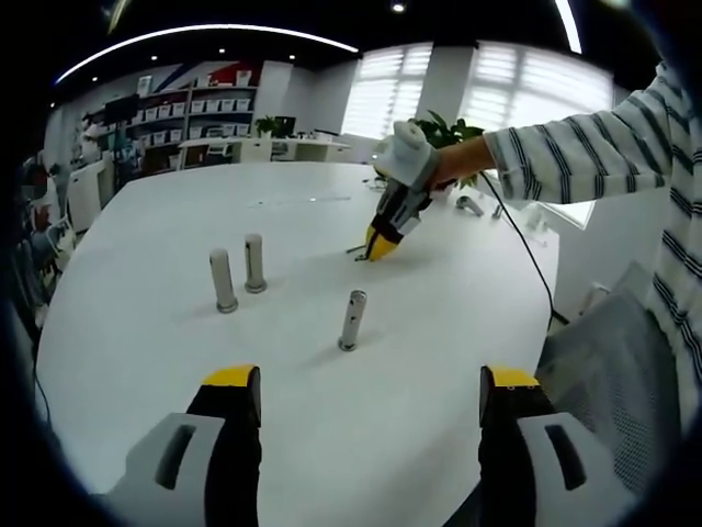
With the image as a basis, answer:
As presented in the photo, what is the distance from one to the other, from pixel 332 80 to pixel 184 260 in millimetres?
5239

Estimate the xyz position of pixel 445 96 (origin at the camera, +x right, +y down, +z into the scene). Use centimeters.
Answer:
(98.3, -213.1, 217.1)

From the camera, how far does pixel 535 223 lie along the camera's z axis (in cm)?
111.2

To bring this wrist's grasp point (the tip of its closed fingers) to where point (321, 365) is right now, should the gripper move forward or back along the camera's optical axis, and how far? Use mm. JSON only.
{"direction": "forward", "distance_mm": 75}

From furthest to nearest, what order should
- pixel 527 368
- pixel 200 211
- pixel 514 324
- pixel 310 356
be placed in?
pixel 200 211, pixel 514 324, pixel 527 368, pixel 310 356

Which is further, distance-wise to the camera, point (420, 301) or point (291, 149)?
point (291, 149)

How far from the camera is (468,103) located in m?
2.036

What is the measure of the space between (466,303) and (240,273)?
315 millimetres

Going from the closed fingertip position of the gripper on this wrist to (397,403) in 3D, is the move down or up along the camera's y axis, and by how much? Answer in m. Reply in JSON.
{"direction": "down", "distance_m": 0.055}

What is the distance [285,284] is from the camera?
0.886 ft

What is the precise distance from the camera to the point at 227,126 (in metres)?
3.516

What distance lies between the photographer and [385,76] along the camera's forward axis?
2809 mm

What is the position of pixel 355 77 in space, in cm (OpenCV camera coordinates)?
(-19.6, -354.4, 323.8)

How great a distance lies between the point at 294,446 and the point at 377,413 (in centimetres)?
7.1

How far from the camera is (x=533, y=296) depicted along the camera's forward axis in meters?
0.386

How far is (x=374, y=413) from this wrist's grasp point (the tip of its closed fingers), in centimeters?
7.3

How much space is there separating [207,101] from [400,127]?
17.211 ft

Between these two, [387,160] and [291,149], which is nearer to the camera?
[387,160]

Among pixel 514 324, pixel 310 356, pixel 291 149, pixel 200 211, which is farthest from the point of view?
pixel 291 149

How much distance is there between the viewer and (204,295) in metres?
0.217

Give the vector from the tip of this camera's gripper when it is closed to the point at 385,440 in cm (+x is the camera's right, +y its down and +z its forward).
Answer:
(1.1, 7.2, 2.5)

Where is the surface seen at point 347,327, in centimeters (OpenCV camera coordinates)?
(-1.7, 5.1, 19.7)

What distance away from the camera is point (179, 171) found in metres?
0.669

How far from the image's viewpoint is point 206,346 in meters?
0.168

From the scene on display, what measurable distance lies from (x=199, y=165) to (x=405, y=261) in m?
4.927

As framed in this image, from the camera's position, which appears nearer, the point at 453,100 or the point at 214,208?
the point at 214,208

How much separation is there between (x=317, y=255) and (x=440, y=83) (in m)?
3.121
